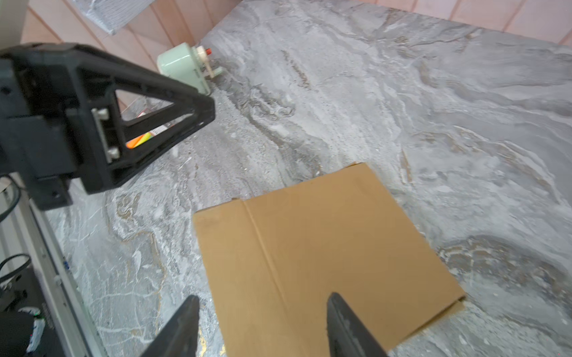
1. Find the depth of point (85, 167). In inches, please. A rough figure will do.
4 inches.
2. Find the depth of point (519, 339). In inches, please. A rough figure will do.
9 inches.
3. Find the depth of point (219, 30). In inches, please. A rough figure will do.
21 inches.
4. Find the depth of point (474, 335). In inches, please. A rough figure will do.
9 inches.
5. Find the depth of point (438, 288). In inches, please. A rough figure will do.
8 inches.
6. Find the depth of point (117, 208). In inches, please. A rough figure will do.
14 inches.
